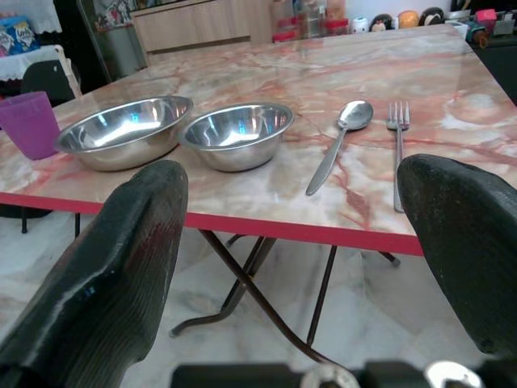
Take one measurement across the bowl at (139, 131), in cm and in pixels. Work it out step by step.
Real size ~ 12.2 cm
Endpoints: (70, 153), (183, 119)
Size in the image = sqrt((183 - 70)**2 + (153 - 119)**2) = 118 px
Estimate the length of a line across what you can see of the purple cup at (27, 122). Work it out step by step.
Real size ~ 9.3 cm
Endpoints: (18, 95), (39, 158)
Size in the image = sqrt((39 - 18)**2 + (158 - 95)**2) = 66 px
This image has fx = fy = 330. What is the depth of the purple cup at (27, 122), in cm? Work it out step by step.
Distance = focal length * real size / size in the image = 330 * 9.3 / 66 = 46.5 cm
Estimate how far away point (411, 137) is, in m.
0.319
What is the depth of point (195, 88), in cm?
64.3
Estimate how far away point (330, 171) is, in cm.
29.0
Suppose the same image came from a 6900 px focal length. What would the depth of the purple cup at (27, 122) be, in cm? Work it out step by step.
Distance = focal length * real size / size in the image = 6900 * 9.3 / 66 = 972.3 cm
